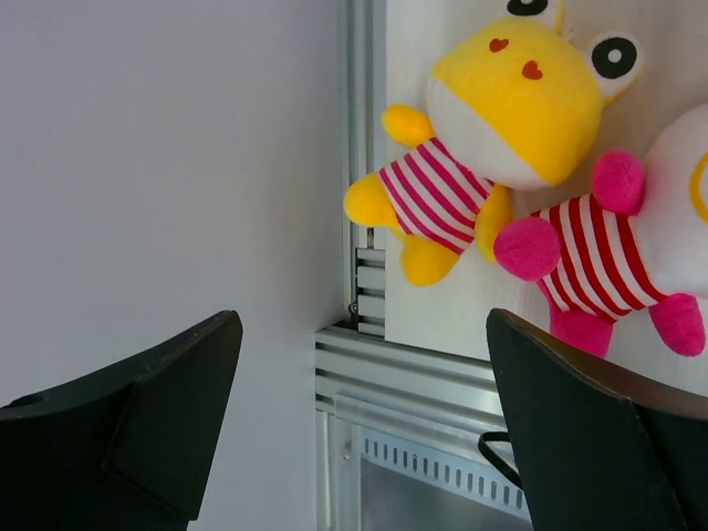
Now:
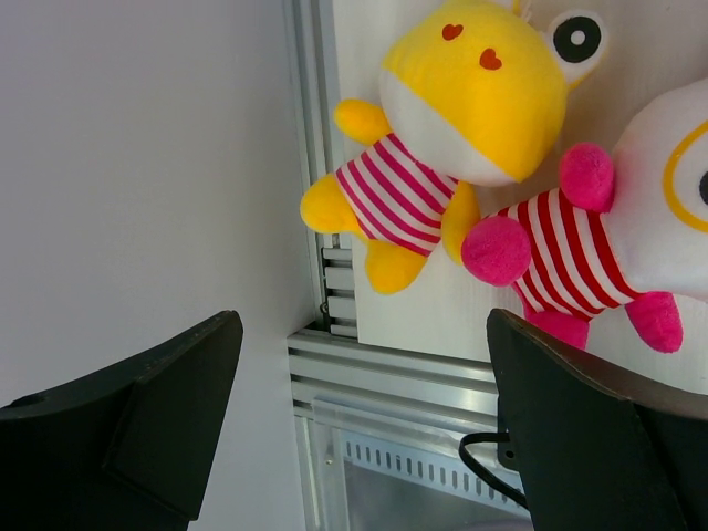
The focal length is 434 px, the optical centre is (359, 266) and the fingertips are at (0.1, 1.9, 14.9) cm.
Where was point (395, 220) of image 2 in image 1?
[432, 217]
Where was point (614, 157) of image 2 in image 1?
[644, 163]
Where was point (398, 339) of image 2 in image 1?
[425, 336]
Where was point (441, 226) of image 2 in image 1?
[475, 225]
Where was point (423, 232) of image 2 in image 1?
[458, 230]
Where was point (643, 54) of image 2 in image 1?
[676, 75]
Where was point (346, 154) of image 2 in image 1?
[389, 156]
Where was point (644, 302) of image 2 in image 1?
[668, 305]
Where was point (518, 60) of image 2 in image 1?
[558, 72]
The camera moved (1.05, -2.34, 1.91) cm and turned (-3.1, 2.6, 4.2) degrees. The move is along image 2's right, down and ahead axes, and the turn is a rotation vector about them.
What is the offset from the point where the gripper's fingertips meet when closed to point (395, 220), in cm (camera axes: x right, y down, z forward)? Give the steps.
Same point in image 1: (432, 217)
Lens distortion: small
Without the rotation = (432, 217) rotated by (3.1, -2.6, -4.2) degrees = (408, 189)
Shift in y = 189 - 220 = -31 px
Pixels from centre = 189 - 266 = -77 px
Depth = (focal length * move down - pixels from centre * move ahead) / shift = (434 * (-2.34) - (-77) * 1.91) / (-31) = (-1015.56 - (-147.07)) / (-31) = -868.49 / (-31) = 28.0 cm
Right of the camera = (x - centre x) * depth / focal length = (395 - 359) * 28.0 / 434 = 2.3 cm
Down from the camera = (y - centre y) * depth / focal length = (220 - 266) * 28.0 / 434 = -3.0 cm
Offset = (right, down, depth) - fingertips = (2.3, -3.0, 28.0) - (0.1, 1.9, 14.9) = (2.2, -4.9, 13.1) cm
Would closing now pinch that exact spot? no
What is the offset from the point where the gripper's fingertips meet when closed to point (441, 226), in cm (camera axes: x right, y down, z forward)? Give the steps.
Same point in image 1: (475, 225)
Lens distortion: small
Without the rotation = (475, 225) rotated by (3.1, -2.6, -4.2) degrees = (451, 194)
Shift in y = 194 - 226 = -32 px
Pixels from centre = 194 - 266 = -72 px
Depth = (focal length * move down - pixels from centre * move ahead) / shift = (434 * (-2.34) - (-72) * 1.91) / (-32) = (-1015.56 - (-137.52)) / (-32) = -878.04 / (-32) = 27.4 cm
Right of the camera = (x - centre x) * depth / focal length = (441 - 359) * 27.4 / 434 = 5.2 cm
Down from the camera = (y - centre y) * depth / focal length = (226 - 266) * 27.4 / 434 = -2.5 cm
Offset = (right, down, depth) - fingertips = (5.2, -2.5, 27.4) - (0.1, 1.9, 14.9) = (5.1, -4.4, 12.5) cm
Would closing now pinch that exact spot? no
